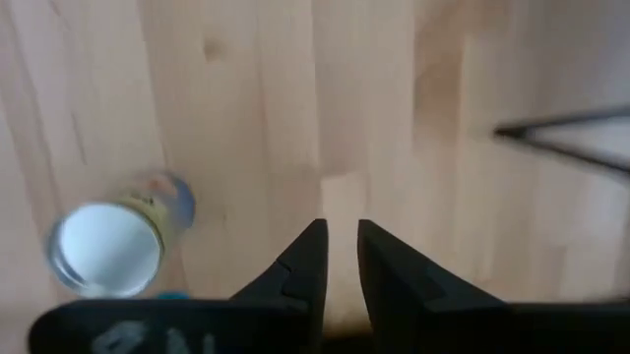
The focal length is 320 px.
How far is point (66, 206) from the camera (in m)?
0.286
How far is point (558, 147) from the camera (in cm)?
34.0
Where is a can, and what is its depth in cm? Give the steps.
Pixel: (112, 239)
Opposite edges: (104, 198), (149, 282)
Size in the image = √((149 − 104)² + (282 − 198)²) = 95 px
Actual size ≈ 6.3 cm
Depth = focal length × actual size / size in the image = 320 × 6.3 / 95 = 21.2 cm
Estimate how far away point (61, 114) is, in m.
0.269
